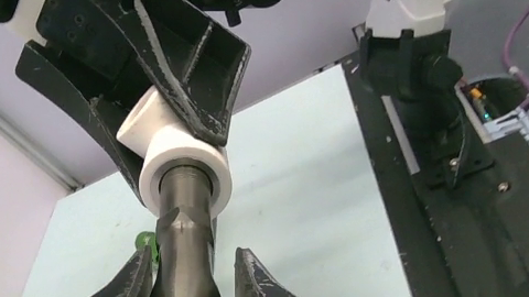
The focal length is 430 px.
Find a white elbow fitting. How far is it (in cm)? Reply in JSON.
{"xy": [152, 132], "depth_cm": 18.6}
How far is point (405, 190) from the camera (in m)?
0.511
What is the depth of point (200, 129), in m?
0.171
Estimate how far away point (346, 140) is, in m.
0.616
